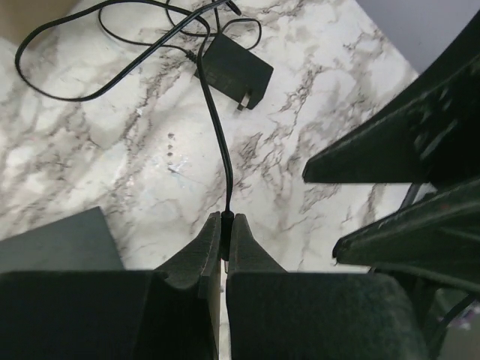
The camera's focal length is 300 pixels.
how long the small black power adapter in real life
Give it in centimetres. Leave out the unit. 7.1
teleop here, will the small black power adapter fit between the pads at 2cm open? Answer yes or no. no
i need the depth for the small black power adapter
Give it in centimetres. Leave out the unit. 29.9
